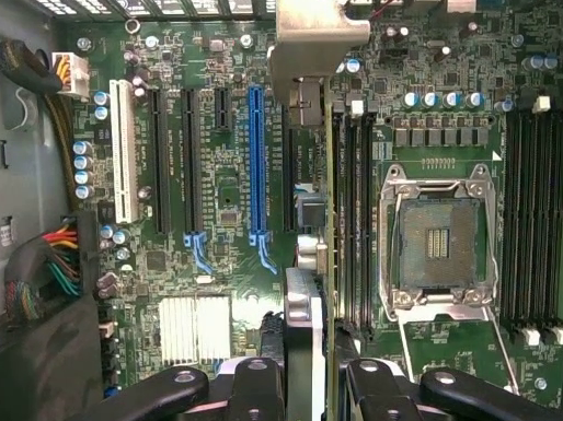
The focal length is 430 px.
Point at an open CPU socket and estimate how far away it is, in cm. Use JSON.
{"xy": [440, 244], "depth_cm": 28.0}
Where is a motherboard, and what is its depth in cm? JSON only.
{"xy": [219, 207], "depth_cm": 27.6}
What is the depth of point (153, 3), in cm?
24.1
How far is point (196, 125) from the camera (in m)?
0.270
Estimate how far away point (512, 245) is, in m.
0.281
